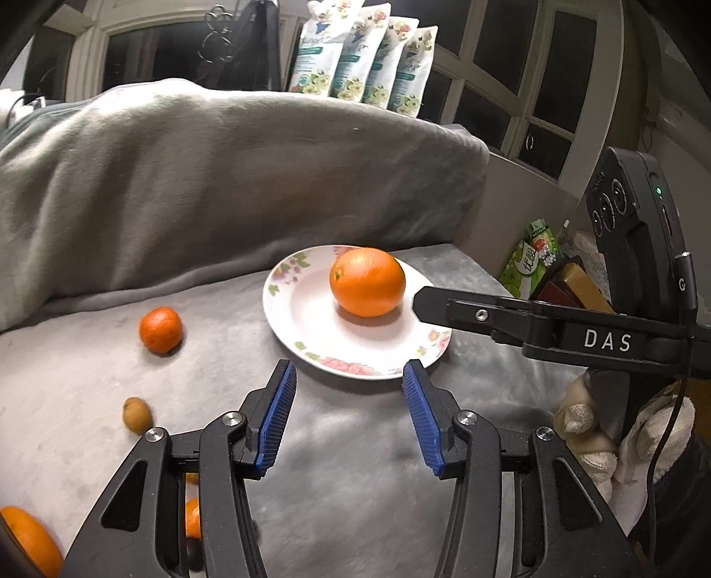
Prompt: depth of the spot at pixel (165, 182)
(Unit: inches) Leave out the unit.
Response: 7.2

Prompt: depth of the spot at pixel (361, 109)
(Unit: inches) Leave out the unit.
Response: 9.6

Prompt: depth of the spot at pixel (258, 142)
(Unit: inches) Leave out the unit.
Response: 8.3

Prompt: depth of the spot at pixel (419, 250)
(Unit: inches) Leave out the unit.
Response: 16.1

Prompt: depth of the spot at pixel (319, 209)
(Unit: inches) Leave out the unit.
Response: 11.8

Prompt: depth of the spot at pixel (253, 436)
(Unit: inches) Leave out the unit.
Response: 2.8

